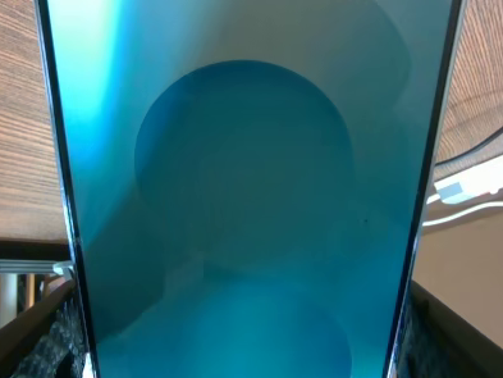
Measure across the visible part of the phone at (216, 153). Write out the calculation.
Physical span: about 6.8 cm
Endpoints: (58, 153), (433, 153)
Apparent span = 433 - 58 = 375 px
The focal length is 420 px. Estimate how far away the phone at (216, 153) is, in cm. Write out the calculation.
Depth = focal length * physical span / apparent span = 420 * 6.8 / 375 = 7.6 cm
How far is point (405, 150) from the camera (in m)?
0.07
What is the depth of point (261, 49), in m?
0.07
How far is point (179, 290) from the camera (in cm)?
8.6
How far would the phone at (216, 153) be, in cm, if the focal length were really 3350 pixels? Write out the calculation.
Depth = focal length * physical span / apparent span = 3350 * 6.8 / 375 = 60.7 cm
